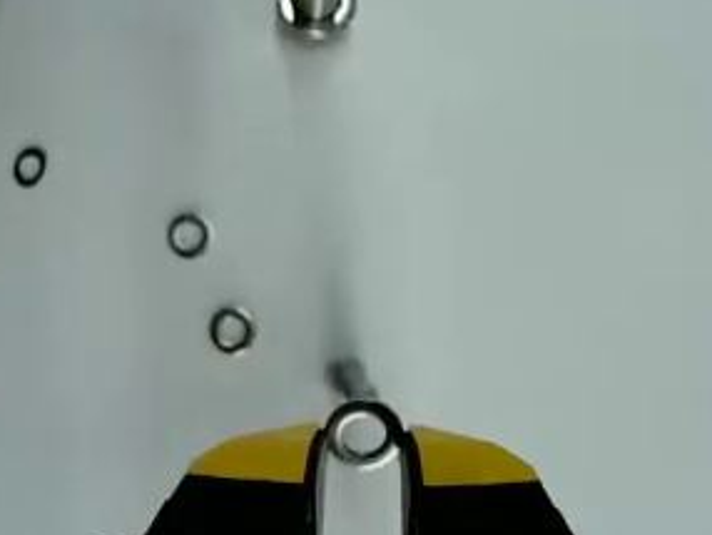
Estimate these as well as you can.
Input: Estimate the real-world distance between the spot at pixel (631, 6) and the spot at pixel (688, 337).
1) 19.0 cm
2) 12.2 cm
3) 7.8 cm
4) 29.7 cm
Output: 1)
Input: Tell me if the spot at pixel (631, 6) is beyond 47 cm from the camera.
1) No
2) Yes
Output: 1)
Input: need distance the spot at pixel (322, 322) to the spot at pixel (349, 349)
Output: 1.6 cm
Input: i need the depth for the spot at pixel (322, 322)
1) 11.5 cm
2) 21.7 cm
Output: 2)
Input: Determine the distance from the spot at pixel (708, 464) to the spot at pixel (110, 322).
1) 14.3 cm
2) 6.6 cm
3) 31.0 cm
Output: 3)
